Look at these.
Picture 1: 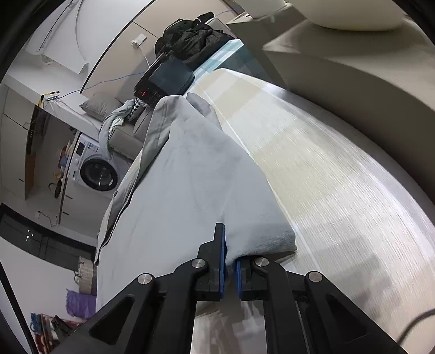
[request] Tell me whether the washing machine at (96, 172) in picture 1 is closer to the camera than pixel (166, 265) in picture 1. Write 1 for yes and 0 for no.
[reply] 0
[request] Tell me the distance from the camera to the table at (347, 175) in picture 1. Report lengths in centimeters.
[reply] The depth is 8.8 cm.
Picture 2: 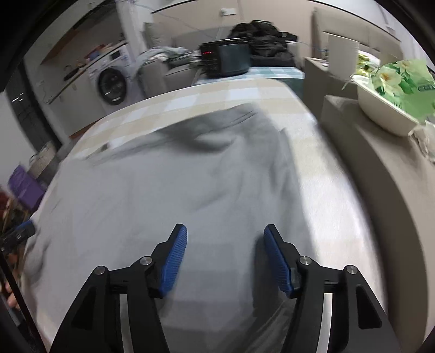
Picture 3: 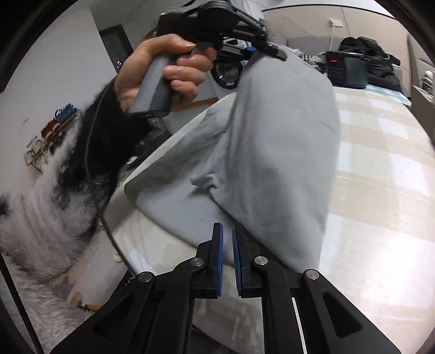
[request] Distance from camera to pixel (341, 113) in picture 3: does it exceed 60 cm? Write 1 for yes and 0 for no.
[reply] 0
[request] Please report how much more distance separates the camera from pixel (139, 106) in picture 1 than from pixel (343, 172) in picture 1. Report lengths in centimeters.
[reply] Around 120.3 cm, I think.
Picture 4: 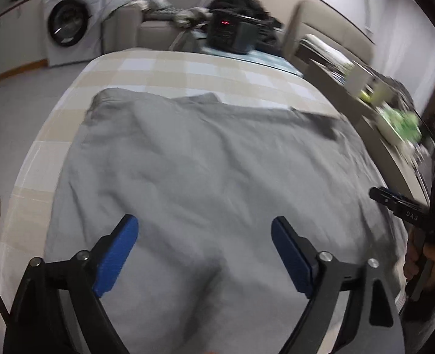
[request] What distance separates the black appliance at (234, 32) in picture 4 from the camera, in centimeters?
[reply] It's roughly 70.4 cm from the lens.
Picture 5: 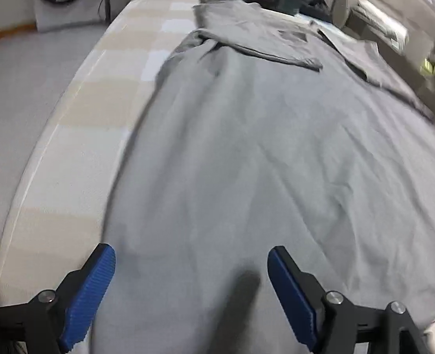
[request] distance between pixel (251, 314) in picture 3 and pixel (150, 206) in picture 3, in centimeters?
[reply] ~18.7 cm
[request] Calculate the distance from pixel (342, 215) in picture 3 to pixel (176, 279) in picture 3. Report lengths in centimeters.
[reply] It's about 15.7 cm.
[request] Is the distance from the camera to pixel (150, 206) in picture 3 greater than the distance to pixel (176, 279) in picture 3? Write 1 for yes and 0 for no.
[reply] 1
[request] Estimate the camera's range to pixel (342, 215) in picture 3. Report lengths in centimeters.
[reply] The depth is 13.3 cm.
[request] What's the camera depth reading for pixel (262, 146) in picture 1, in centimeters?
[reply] Roughly 15.0 cm.
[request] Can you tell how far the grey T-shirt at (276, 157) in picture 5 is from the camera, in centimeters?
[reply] It's 18.1 cm away.
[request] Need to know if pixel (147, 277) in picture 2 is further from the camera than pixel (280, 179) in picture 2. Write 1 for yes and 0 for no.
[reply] 0
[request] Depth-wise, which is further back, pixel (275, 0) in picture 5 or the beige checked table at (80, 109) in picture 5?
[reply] Farther: pixel (275, 0) in picture 5
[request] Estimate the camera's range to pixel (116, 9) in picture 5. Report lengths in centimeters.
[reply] Depth: 127.5 cm.
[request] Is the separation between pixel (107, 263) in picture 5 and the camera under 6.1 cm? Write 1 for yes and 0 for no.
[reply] 0
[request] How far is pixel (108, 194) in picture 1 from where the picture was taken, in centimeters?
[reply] 177.1 cm.
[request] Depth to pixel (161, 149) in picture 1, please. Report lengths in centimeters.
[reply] Roughly 29.8 cm from the viewpoint.
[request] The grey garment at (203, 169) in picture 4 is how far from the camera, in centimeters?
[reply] I'd say 21.2 cm.
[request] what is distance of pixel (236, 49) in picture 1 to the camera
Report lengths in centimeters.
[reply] 58.3 cm.
